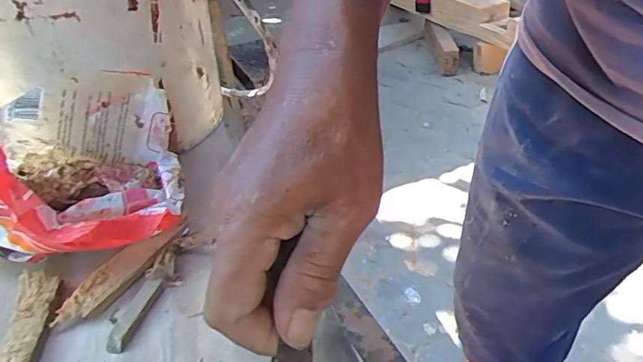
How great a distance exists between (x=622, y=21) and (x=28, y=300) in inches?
15.48

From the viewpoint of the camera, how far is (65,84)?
333mm

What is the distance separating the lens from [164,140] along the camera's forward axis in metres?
0.376

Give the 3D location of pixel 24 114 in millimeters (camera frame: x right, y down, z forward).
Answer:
(-204, -46, 342)

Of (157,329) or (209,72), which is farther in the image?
(209,72)

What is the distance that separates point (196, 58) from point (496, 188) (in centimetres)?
28.8

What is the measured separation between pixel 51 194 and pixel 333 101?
0.249 m

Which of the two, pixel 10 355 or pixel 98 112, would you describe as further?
pixel 98 112

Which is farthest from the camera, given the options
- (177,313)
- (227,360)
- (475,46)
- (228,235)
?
(475,46)

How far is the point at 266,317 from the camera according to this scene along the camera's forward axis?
0.717 ft

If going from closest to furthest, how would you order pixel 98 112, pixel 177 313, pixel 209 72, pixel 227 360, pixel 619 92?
1. pixel 227 360
2. pixel 177 313
3. pixel 619 92
4. pixel 98 112
5. pixel 209 72

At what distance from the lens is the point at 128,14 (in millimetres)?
336

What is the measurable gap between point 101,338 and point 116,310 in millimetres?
20

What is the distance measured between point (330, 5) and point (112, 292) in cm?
20.2

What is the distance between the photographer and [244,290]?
20.9cm

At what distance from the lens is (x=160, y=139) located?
0.375m

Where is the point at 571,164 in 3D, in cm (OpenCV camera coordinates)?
(20.3, -1.4, 38.3)

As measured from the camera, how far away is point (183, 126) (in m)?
0.408

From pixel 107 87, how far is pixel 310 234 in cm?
21.1

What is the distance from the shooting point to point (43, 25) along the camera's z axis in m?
0.324

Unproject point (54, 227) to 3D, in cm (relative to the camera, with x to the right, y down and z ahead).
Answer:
(-15.0, 2.6, 28.3)

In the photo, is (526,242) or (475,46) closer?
(526,242)

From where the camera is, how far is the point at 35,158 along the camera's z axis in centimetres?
37.8
